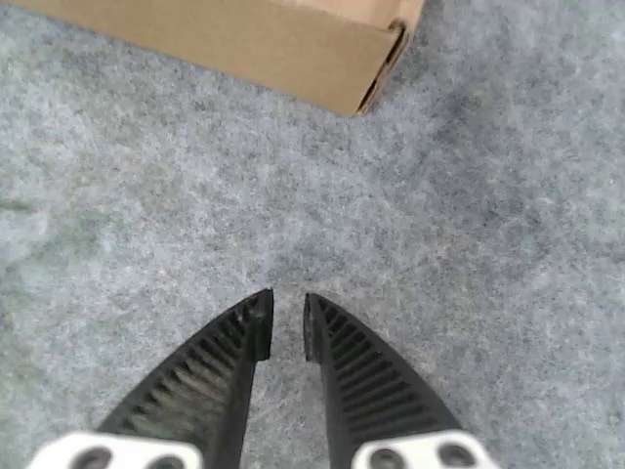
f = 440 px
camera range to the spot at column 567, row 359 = 16.1 centimetres.
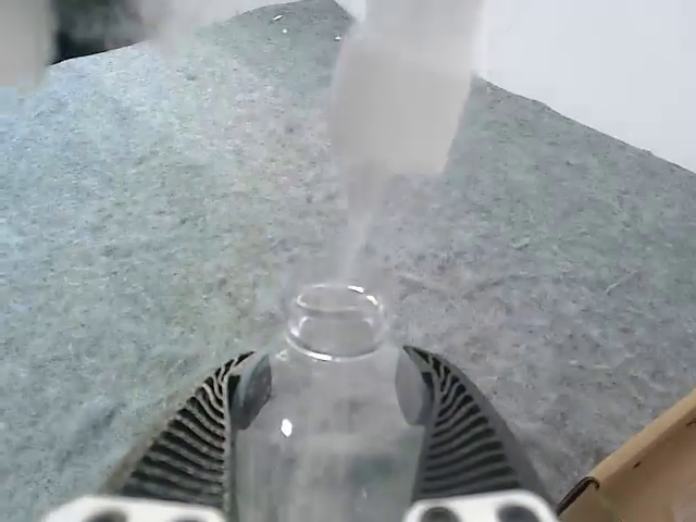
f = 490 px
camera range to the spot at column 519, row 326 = 33.6 centimetres.
